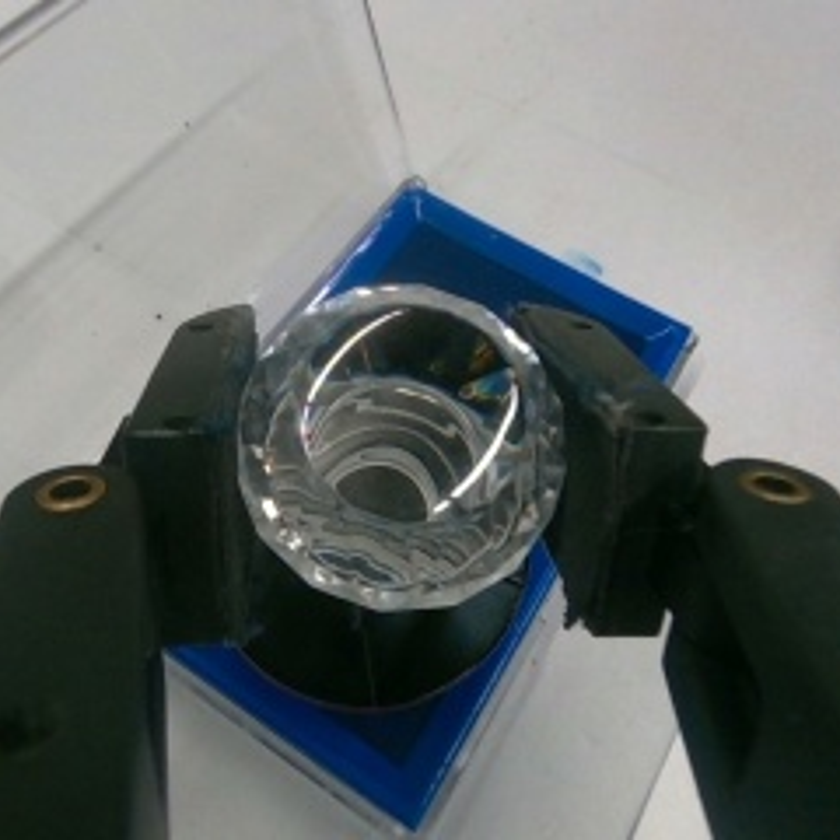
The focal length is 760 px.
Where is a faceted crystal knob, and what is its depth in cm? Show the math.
Position in the image: (400, 414)
Edge pixels: (400, 288), (400, 607)
Span in the image = 607 − 288 = 319 px
Actual span ≈ 4.2 cm
Depth = focal length × actual span ÷ span in the image = 760 × 4.2 ÷ 319 = 10.0 cm
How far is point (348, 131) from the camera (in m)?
0.236
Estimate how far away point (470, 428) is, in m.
0.098
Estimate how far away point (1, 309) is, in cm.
20.0
